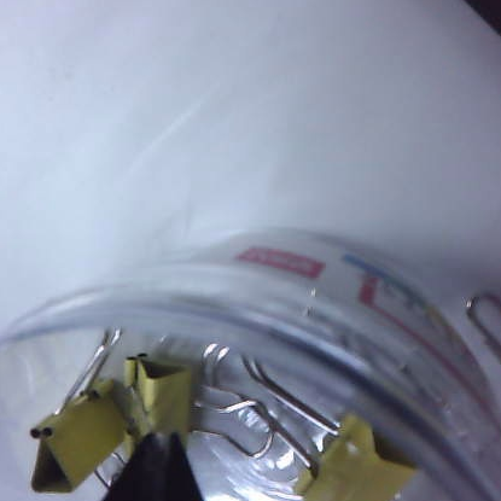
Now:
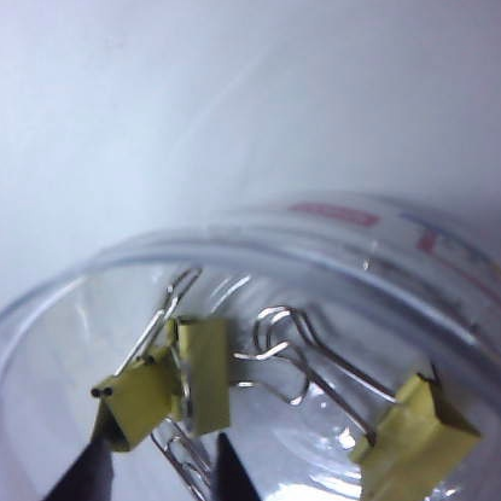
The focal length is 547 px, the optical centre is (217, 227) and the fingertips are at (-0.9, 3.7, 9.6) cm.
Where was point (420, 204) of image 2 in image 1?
[361, 243]
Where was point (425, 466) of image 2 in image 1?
[365, 497]
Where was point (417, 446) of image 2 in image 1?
[357, 478]
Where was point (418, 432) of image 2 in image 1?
[358, 465]
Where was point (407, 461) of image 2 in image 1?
[348, 493]
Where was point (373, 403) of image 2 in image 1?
[316, 436]
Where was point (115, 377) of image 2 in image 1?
[55, 416]
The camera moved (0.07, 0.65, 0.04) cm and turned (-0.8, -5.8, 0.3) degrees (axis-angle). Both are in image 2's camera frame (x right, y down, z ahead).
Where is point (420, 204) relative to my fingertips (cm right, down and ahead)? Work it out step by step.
Match in image 1: (361, 243)
Lens distortion: small
Without the rotation = (361, 243) rotated by (0.8, 5.8, -0.3) degrees = (422, 235)
Disparity in y = 235 - 204 = 31 px
Pixels from centre = 235 - 227 = 8 px
Depth = (focal length * move down - pixels from centre * move ahead) / disparity = (547 * 0.65 - 8 * 0.04) / 31 = (355.55 - 0.32) / 31 = 355.23 / 31 = 11.5 cm
Right of the camera = (x - centre x) * depth / focal length = (420 - 217) * 11.5 / 547 = 4.3 cm
Down from the camera = (y - centre y) * depth / focal length = (204 - 227) * 11.5 / 547 = -0.5 cm
Offset = (right, down, depth) - fingertips = (4.3, -0.5, 11.5) - (-0.9, 3.7, 9.6) = (5.2, -4.2, 1.9) cm
Is that point where the fingertips would close? no
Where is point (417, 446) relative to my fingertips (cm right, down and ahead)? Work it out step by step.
Match in image 1: (357, 478)
Lens distortion: small
Without the rotation = (357, 478) rotated by (0.8, 5.8, -0.3) degrees = (418, 476)
Disparity in y = 476 - 446 = 30 px
Pixels from centre = 476 - 227 = 249 px
Depth = (focal length * move down - pixels from centre * move ahead) / disparity = (547 * 0.65 - 249 * 0.04) / 30 = (355.55 - 9.96) / 30 = 345.59 / 30 = 11.5 cm
Right of the camera = (x - centre x) * depth / focal length = (417 - 217) * 11.5 / 547 = 4.2 cm
Down from the camera = (y - centre y) * depth / focal length = (446 - 227) * 11.5 / 547 = 4.6 cm
Offset = (right, down, depth) - fingertips = (4.2, 4.6, 11.5) - (-0.9, 3.7, 9.6) = (5.1, 0.9, 1.9) cm
Is that point where the fingertips would close? no
